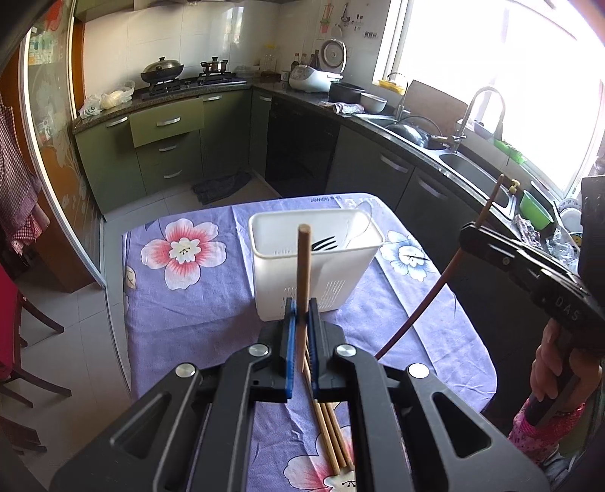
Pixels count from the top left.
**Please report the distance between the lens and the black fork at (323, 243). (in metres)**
Around 0.249 m.

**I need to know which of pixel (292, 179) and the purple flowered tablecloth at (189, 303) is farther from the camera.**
Pixel (292, 179) is deeper.

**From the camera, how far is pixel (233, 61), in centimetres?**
About 152.9 cm.

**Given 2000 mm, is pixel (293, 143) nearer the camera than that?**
Yes

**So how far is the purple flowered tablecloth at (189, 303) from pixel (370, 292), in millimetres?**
About 308 mm, straight-line.

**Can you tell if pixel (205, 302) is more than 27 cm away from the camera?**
Yes

